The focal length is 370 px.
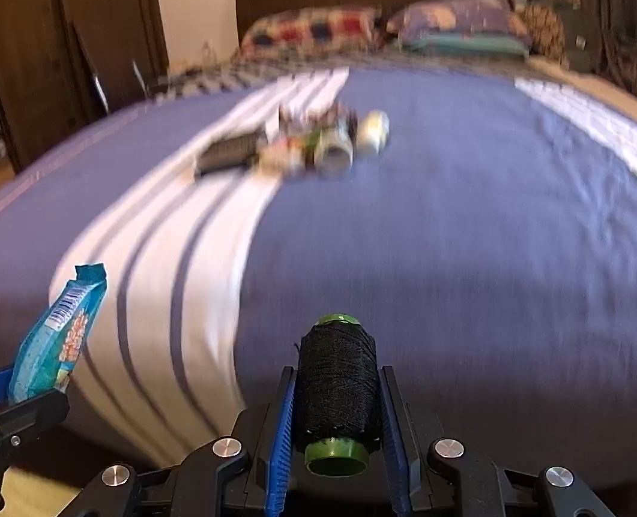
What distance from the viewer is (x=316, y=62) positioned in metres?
1.33

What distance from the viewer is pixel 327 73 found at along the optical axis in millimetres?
966

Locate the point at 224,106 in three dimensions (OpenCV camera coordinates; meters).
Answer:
(-0.212, -0.344, 0.765)

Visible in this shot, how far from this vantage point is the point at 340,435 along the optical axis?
9.5 centimetres

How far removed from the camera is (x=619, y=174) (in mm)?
339

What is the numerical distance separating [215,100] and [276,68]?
1.900 feet

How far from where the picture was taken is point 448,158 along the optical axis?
14.01 inches

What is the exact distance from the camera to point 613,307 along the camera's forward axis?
19.1 cm

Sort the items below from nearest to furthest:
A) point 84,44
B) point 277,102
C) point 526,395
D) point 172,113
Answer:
1. point 526,395
2. point 277,102
3. point 172,113
4. point 84,44

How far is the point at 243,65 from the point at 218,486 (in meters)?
1.75

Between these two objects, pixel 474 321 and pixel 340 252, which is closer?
pixel 474 321

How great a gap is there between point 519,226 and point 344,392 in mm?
213

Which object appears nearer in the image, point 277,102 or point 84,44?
point 277,102

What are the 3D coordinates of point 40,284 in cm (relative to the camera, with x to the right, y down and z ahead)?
(-27.9, 1.9, 29.3)

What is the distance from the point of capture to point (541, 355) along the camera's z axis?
0.19 metres

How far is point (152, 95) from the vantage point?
177.9 cm

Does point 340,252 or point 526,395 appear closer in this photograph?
point 526,395

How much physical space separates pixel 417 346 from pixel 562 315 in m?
0.10

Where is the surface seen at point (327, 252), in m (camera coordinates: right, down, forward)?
(0.006, -0.004, 0.250)

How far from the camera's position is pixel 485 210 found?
0.875 feet

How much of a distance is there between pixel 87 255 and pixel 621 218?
50.3 cm

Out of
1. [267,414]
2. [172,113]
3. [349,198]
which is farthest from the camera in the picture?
[172,113]

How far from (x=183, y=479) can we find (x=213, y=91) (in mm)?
1208
